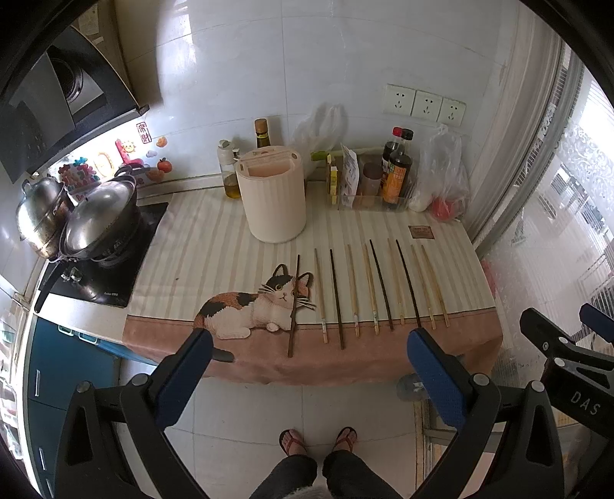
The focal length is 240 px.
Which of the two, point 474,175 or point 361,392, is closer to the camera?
point 474,175

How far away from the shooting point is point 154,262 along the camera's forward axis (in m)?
0.556

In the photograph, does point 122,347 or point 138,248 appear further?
point 138,248

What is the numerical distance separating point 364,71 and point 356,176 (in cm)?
29.1

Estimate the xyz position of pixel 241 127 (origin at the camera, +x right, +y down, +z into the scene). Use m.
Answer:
(-0.196, -0.379, 0.575)

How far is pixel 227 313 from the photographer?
481 mm

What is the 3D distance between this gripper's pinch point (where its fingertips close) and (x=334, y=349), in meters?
0.343

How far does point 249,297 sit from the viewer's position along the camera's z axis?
0.504 metres

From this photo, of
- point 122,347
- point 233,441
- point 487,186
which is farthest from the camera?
point 233,441

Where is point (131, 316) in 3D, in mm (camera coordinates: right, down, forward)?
(-454, 144, 460)

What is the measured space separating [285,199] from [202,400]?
3.741ft

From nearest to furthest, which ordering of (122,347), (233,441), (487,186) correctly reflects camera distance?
(122,347)
(487,186)
(233,441)

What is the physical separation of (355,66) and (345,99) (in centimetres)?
10.2

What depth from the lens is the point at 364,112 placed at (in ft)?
1.781

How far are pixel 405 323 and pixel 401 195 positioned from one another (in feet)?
1.189

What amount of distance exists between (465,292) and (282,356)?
0.473 meters

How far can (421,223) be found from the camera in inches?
25.02

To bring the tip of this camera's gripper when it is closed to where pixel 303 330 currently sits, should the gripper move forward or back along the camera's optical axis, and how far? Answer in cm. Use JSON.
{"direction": "forward", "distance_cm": 33.3}

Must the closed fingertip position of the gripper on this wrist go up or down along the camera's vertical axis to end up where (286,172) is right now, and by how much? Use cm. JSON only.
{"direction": "up", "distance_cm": 20.6}

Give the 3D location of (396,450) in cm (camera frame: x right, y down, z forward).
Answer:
(43.9, 96.6, 84.3)

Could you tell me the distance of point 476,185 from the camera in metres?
0.582

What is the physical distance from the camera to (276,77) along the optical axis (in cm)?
45.7

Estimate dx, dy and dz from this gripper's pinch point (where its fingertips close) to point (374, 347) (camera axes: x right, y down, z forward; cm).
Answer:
(13.0, 14.2, 31.0)

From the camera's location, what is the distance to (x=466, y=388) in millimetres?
64

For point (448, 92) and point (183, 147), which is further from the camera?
point (183, 147)

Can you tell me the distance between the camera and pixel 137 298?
0.490 meters
